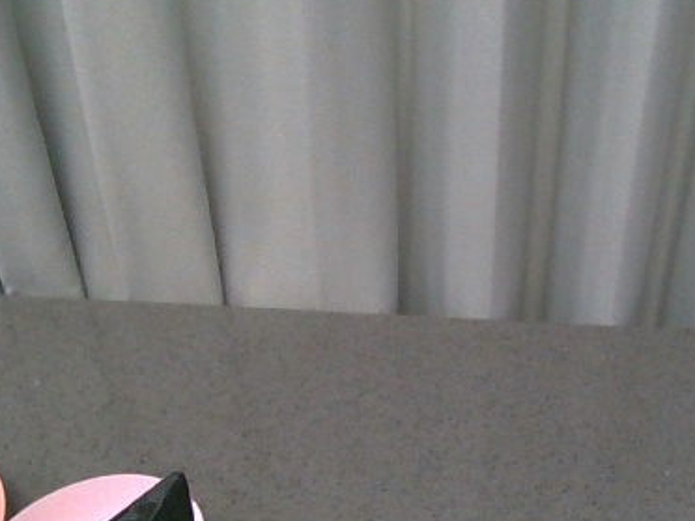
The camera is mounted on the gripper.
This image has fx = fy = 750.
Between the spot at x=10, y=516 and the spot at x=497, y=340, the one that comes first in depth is the spot at x=10, y=516.
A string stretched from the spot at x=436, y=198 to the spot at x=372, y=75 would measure 128 millimetres.
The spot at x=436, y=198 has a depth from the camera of 699 millimetres.
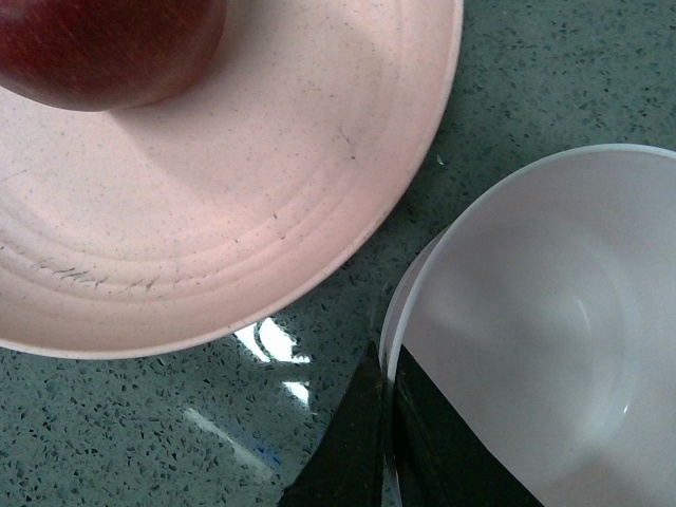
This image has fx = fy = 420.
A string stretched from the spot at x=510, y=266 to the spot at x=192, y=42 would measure 120 millimetres.
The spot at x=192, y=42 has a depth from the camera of 116 millimetres.
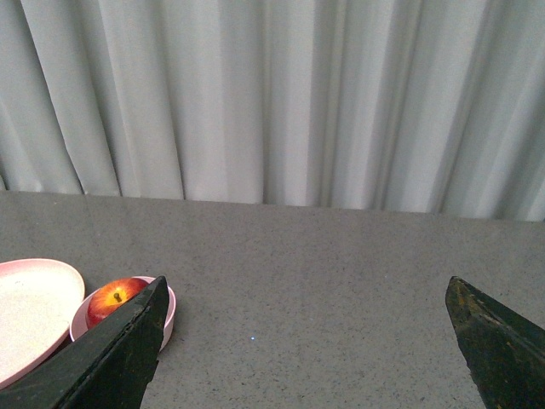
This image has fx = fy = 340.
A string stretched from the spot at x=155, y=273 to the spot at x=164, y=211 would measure 193 millimetres.
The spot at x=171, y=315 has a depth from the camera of 408 millimetres.
